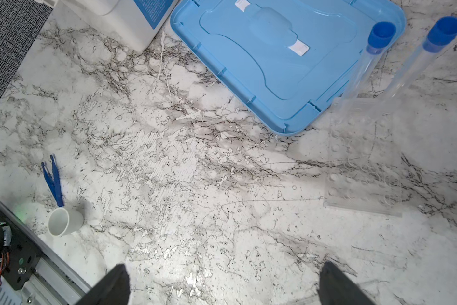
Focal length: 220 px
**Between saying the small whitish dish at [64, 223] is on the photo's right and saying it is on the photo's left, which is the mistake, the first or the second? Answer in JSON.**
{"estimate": "the first"}

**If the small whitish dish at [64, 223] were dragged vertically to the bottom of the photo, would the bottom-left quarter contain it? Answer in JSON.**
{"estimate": "yes"}

